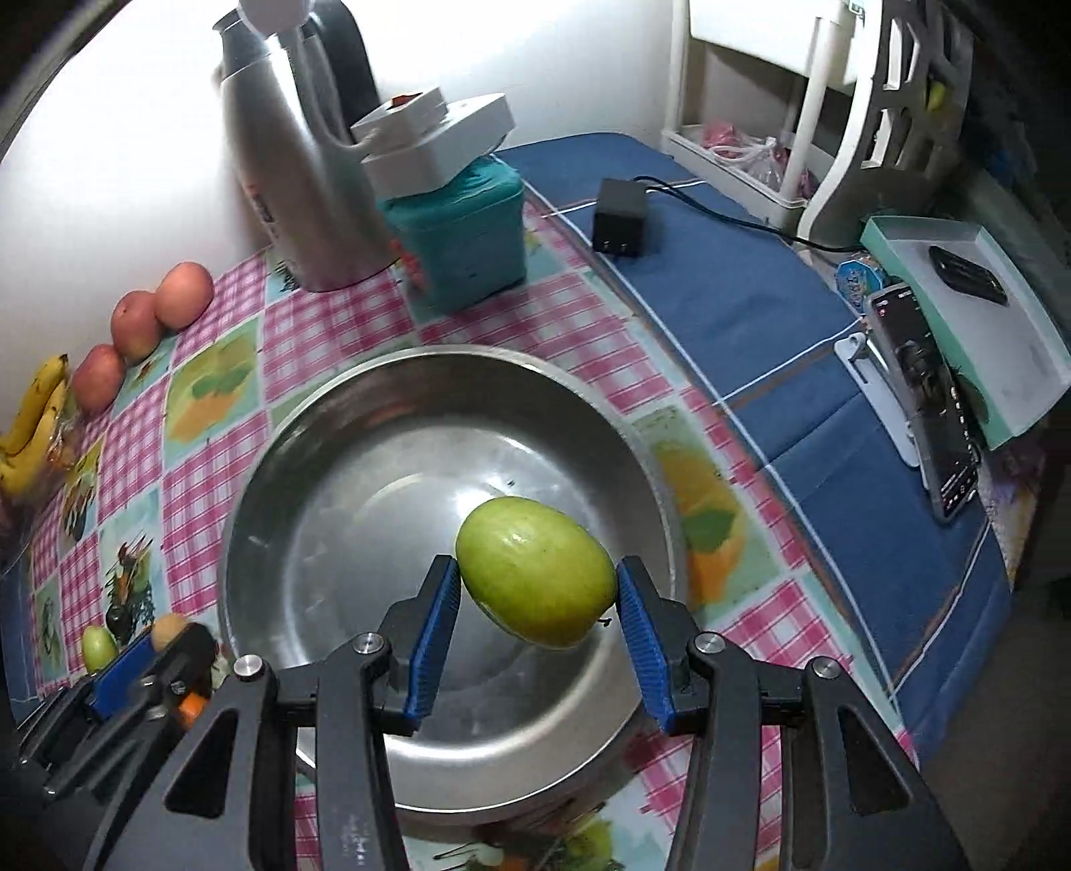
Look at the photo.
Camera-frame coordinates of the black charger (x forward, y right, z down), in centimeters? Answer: [26.0, 6.2, -17.4]
